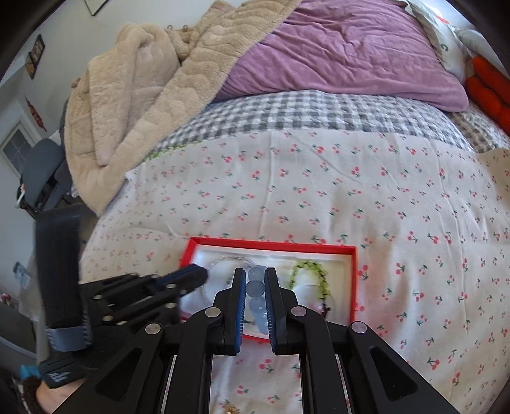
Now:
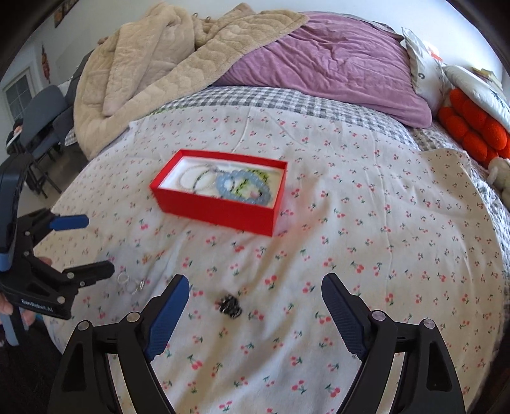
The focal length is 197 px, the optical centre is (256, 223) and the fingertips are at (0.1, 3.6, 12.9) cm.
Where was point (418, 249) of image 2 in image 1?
[490, 311]
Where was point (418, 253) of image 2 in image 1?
[490, 316]
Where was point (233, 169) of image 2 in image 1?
[277, 263]
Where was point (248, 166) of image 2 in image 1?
[300, 256]
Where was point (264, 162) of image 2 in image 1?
[323, 249]
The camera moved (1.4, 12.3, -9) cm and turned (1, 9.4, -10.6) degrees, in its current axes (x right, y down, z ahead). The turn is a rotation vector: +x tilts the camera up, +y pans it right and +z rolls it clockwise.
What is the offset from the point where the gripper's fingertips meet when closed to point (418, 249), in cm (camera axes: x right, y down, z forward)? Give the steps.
Match in image 1: (490, 311)
Lens distortion: too large to triangulate
Depth ≈ 21.1 cm
Right of the camera ≈ 23.5 cm
Down from the camera ≈ 3.7 cm
Offset = (right, down, depth) - fingertips = (23.5, 3.7, 21.1) - (0.1, 3.6, 12.9) = (23.4, 0.1, 8.2) cm
Between the fingers? no
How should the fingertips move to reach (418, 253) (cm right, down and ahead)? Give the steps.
Match in image 1: (490, 316)
Lens distortion: too large to triangulate
Depth ≈ 20.8 cm
Right of the camera ≈ 23.3 cm
Down from the camera ≈ 4.3 cm
Offset = (right, down, depth) - fingertips = (23.3, 4.3, 20.8) - (0.1, 3.6, 12.9) = (23.2, 0.7, 7.9) cm
Between the fingers? no
